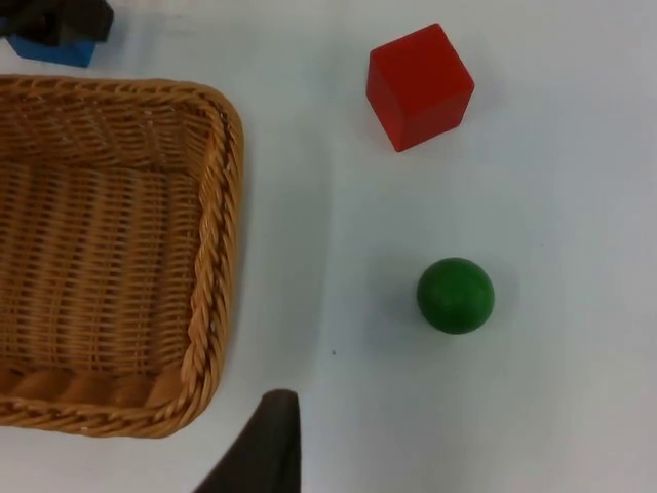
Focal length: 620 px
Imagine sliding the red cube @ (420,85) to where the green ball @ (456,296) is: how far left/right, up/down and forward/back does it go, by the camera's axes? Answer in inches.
right by 0.6 in / down by 4.9 in / back by 1.2 in
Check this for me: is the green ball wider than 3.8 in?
no
